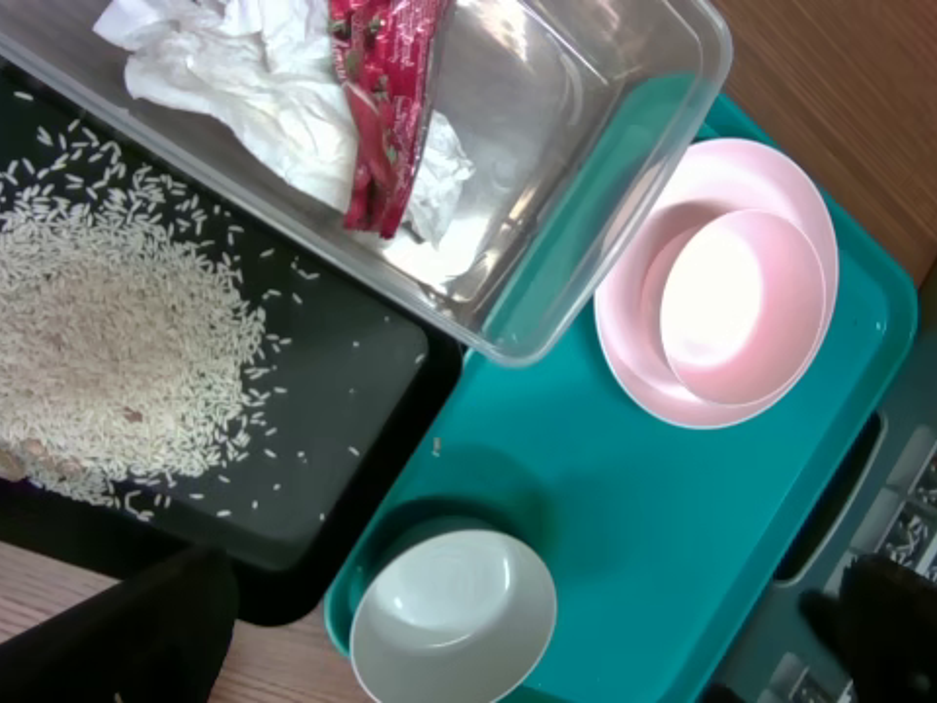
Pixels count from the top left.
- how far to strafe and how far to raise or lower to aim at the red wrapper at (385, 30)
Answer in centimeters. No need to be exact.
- 7 centimetres left / 8 centimetres up
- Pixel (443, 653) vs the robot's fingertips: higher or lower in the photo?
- Lower
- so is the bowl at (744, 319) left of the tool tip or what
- No
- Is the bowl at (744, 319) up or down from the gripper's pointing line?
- Down
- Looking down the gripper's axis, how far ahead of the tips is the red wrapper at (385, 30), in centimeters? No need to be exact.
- 25 centimetres
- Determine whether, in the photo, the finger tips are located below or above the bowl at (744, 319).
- Below
